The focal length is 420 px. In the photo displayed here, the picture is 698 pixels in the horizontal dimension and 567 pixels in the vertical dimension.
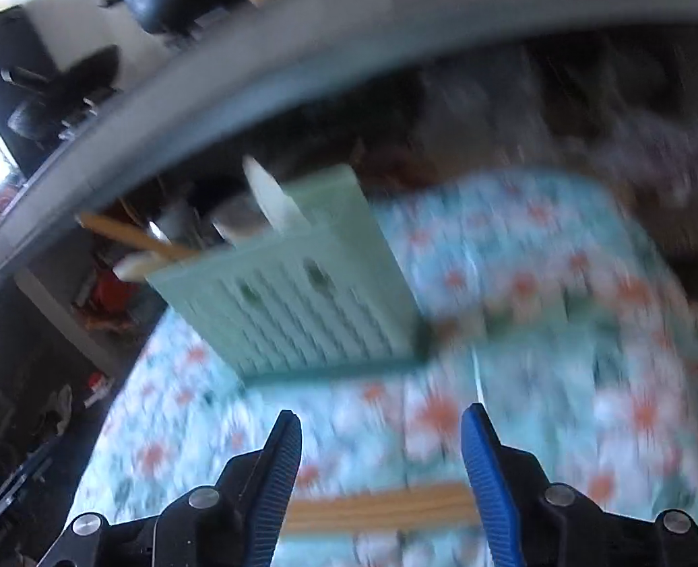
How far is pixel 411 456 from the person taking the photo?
9.62 inches

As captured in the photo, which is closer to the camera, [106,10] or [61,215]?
[61,215]

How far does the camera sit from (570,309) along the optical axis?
0.272m

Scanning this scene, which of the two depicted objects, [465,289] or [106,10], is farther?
[106,10]

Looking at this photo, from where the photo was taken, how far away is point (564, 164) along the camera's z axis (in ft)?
1.792

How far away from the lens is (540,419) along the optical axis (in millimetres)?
230

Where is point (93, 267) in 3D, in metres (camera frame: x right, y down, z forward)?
(-0.672, -0.056, 0.941)

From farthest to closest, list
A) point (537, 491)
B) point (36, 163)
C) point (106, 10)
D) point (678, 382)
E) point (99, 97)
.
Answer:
point (106, 10) → point (36, 163) → point (99, 97) → point (678, 382) → point (537, 491)

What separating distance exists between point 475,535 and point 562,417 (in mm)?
92

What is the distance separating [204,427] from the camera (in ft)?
1.146

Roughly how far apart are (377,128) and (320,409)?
0.662 meters

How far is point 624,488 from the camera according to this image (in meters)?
0.171

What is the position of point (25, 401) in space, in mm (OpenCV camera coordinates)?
(-1142, 376, 1075)

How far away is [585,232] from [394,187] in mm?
308

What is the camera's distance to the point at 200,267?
0.278 m

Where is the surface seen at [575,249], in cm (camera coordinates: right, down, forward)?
(19.0, -3.2, 31.3)

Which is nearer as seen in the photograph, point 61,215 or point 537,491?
point 537,491

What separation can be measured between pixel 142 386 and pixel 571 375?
444 millimetres

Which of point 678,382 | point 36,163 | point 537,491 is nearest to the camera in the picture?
point 537,491

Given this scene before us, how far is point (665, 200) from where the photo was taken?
463 mm

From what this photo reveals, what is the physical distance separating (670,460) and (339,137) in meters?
0.750

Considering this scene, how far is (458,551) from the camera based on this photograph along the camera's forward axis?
7.37 inches
